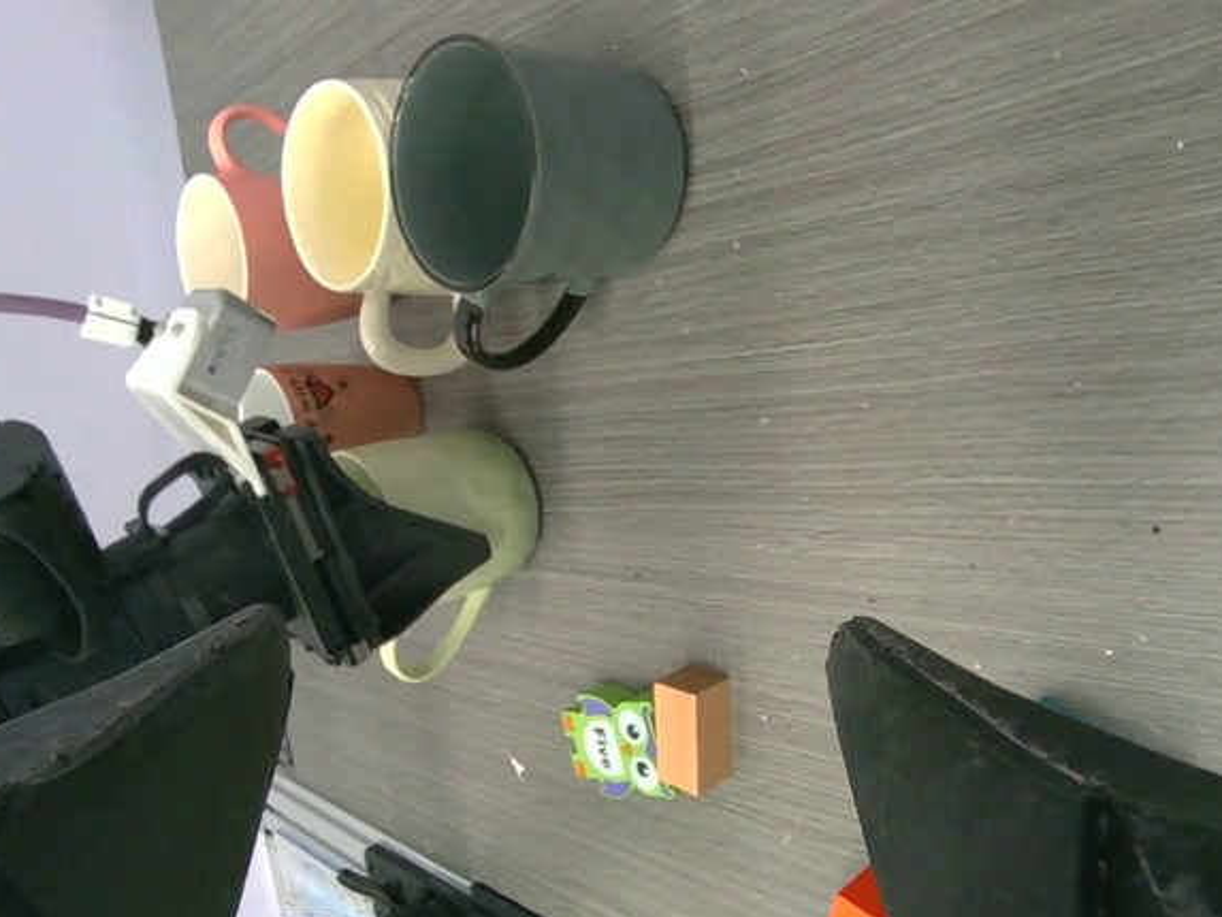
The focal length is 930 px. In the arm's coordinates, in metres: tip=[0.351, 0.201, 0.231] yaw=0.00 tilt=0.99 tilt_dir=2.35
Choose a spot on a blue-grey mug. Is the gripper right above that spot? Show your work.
Blue-grey mug: pixel (538, 143)
Going straight down, the gripper lands at: (1057, 472)
Gap right in the picture ≈ -0.144 m
Gap up in the picture ≈ 0.104 m
Picture right, in the arm's axes = (cos(yaw), sin(yaw)) = (cos(0.00), sin(0.00)) = (1.000, 0.000)
Picture up, in the arm's axes = (-sin(yaw), cos(yaw)) = (0.000, 1.000)
Move = gap right × picture right + gap up × picture up = -0.144 × (1.000, 0.000) + 0.104 × (0.000, 1.000) = (-0.144, 0.104) m
Goal = tip + move = (0.351, 0.201) + (-0.144, 0.104) = (0.207, 0.305) m
Distance to move = √((-0.144)² + 0.104²) = 0.178 m
Lined up (within 0.02 m)? 0.178 ≥ 0.02, so no
